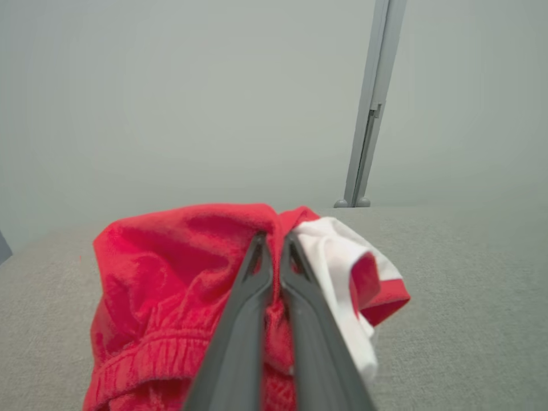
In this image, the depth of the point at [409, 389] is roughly 0.223 meters.
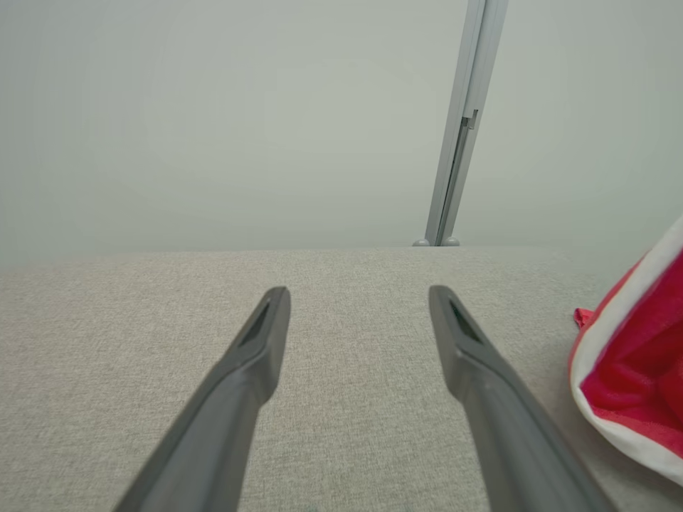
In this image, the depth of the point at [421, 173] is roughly 0.686 meters.
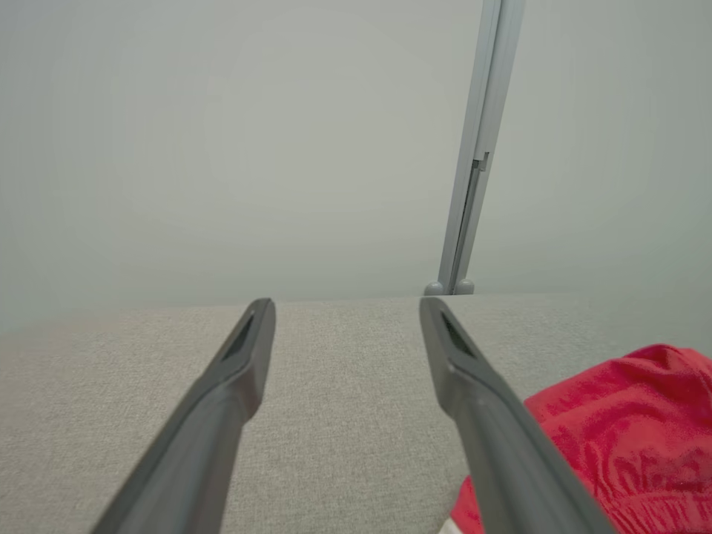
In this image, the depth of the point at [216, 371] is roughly 0.078 meters.
